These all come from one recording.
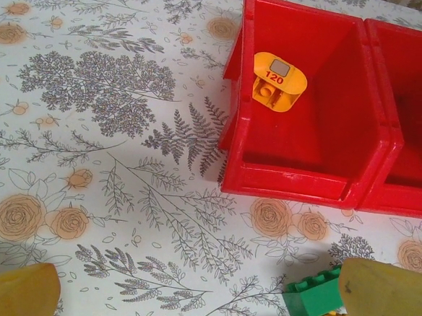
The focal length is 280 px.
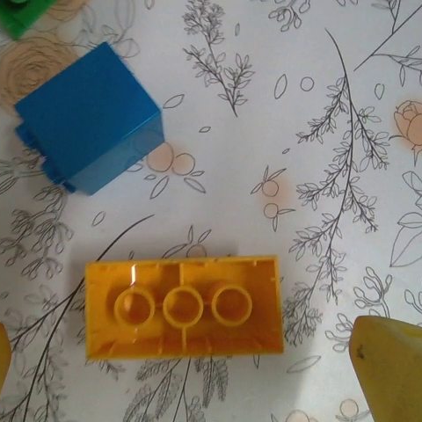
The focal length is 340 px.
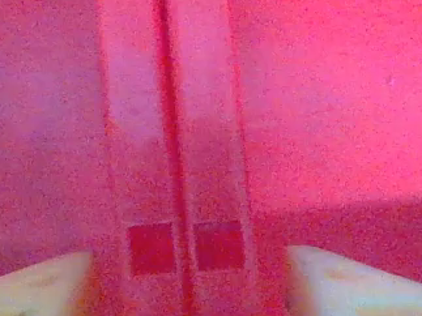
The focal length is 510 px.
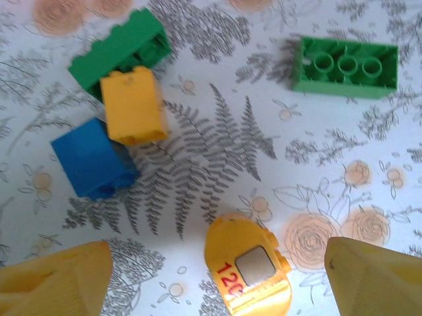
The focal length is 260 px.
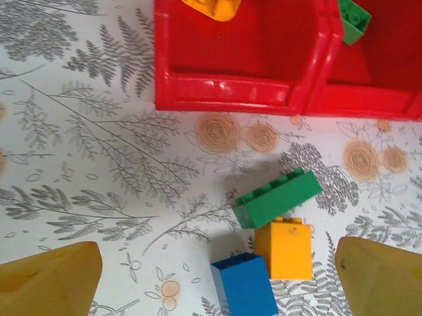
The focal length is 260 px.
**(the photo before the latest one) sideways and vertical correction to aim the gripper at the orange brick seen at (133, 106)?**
left 5.0 centimetres, up 3.3 centimetres

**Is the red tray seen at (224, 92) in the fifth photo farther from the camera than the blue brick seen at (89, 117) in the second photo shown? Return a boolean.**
true

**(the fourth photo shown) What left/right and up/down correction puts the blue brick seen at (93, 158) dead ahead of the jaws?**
left 7.3 centimetres, up 0.5 centimetres

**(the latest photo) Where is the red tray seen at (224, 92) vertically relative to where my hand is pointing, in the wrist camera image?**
up 3.2 centimetres

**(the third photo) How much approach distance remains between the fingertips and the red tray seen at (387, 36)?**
7.6 centimetres

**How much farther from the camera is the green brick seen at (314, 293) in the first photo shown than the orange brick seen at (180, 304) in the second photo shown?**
8.9 centimetres

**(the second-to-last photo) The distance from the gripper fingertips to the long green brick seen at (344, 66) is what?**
15.4 centimetres

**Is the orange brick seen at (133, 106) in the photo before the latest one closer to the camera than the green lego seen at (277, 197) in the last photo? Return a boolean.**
true

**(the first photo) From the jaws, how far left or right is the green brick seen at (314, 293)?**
right 8.7 centimetres

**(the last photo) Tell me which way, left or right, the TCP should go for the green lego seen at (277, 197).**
right

